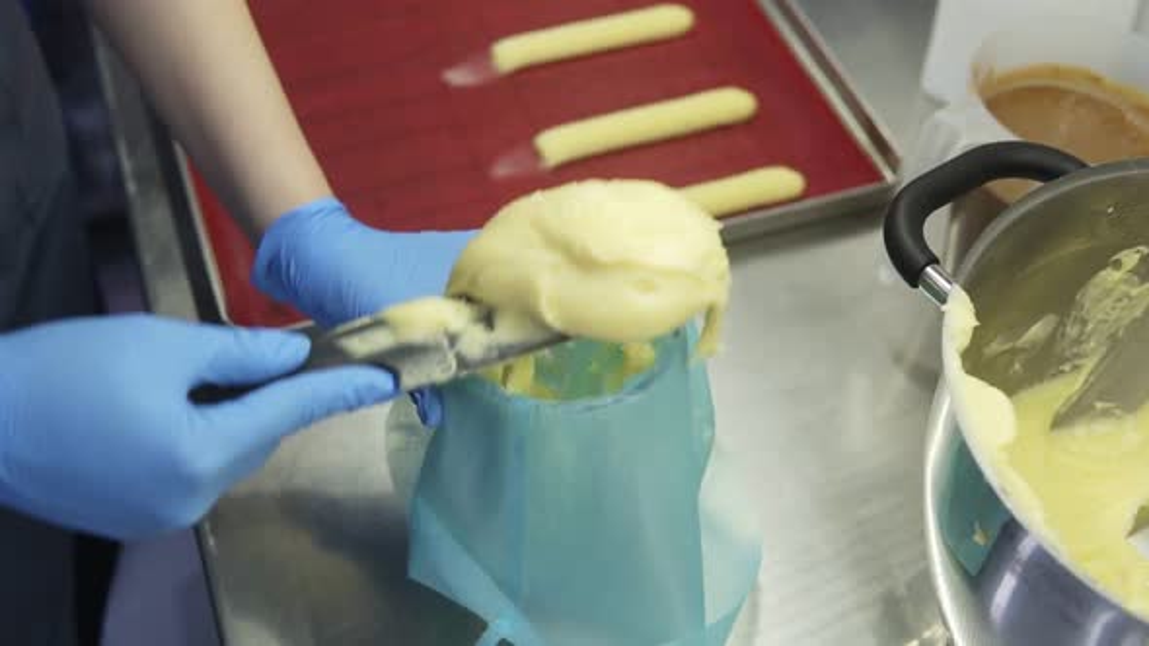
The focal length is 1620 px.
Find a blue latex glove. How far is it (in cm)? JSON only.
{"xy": [353, 269], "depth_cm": 71.7}
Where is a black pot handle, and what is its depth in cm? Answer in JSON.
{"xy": [959, 185], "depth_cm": 68.7}
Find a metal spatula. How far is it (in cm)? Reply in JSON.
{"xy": [413, 353], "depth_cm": 60.7}
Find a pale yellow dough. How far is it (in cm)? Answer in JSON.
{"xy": [602, 261], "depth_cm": 61.4}
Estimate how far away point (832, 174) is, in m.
0.92
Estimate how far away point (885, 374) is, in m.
0.82
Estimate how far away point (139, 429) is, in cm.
60.0
